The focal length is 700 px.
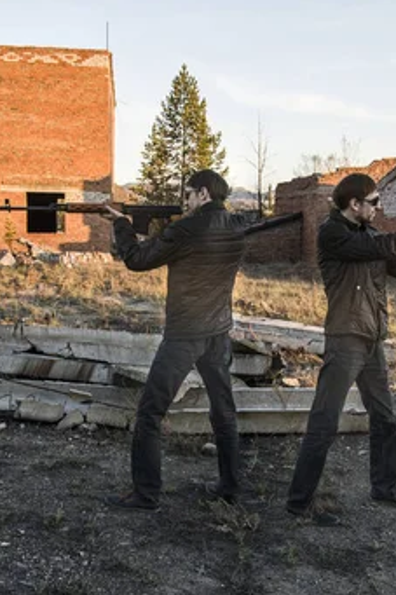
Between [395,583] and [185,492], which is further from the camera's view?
[185,492]

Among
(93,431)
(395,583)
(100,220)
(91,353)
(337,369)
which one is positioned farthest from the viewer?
(100,220)

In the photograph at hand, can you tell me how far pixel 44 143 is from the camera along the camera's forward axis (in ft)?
74.7

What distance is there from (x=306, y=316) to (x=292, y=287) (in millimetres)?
4428

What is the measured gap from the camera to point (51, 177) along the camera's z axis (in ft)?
74.6

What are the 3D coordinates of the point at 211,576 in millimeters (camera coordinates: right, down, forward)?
(64, 1346, 3269)

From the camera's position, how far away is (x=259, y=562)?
340cm

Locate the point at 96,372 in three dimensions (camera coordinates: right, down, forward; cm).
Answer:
(-88, 66, 615)

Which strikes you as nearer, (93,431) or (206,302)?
(206,302)

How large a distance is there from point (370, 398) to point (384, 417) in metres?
0.15

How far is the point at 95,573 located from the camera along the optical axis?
3.30 m

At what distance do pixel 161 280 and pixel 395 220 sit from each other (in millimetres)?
6279

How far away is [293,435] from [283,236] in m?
17.4

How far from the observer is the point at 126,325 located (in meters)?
9.56

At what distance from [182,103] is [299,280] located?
25.5 meters

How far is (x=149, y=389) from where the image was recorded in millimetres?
3925

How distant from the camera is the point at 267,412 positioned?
5.37 meters

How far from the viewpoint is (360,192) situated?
387cm

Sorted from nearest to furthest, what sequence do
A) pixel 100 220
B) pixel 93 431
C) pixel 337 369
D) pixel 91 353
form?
pixel 337 369 < pixel 93 431 < pixel 91 353 < pixel 100 220

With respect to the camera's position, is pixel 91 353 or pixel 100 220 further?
pixel 100 220

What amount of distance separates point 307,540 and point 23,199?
21.0m

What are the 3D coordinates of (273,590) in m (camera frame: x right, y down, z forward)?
(0.35, 1.37, 3.14)

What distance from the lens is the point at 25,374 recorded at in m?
6.33
